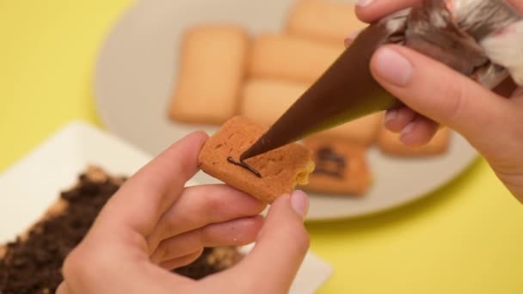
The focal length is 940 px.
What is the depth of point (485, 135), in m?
0.442
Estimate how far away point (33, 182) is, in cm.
61.5
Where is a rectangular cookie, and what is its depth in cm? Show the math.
Pixel: (267, 163)
Edge pixels: (204, 145), (306, 178)
Apparent size = √((306 - 204)² + (178 - 145)²) = 107 px
Real size ≈ 5.3 cm
Distance from the camera = focal length × real size / apparent size = 940 × 5.3 / 107 = 46.6 cm
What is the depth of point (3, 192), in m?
0.604
